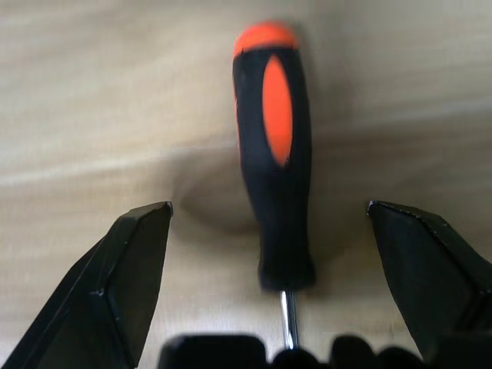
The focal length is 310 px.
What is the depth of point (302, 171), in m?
0.098
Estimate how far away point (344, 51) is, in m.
0.115
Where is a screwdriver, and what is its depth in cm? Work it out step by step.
Position in the image: (272, 105)
Edges: (247, 187), (309, 183)
Apparent size = sqrt((309 - 247)**2 + (187 - 183)**2) = 62 px
True size ~ 2.0 cm
Depth = focal length * true size / apparent size = 310 * 2.0 / 62 = 10.0 cm
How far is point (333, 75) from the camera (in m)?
0.115
